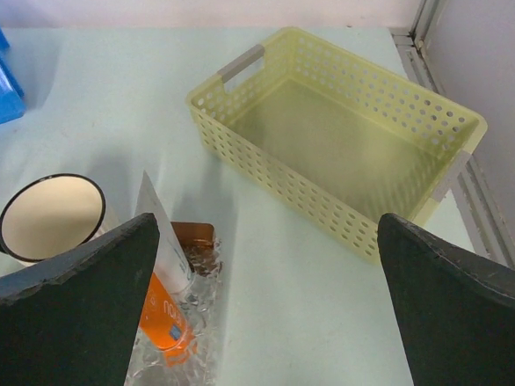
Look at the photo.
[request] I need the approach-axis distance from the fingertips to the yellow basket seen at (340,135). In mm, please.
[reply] 285 millimetres
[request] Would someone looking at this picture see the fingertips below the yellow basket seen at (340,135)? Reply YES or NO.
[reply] YES
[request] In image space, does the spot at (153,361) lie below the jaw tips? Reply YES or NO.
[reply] YES
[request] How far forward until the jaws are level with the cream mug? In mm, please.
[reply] 119 millimetres
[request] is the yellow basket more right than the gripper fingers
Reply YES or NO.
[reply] YES
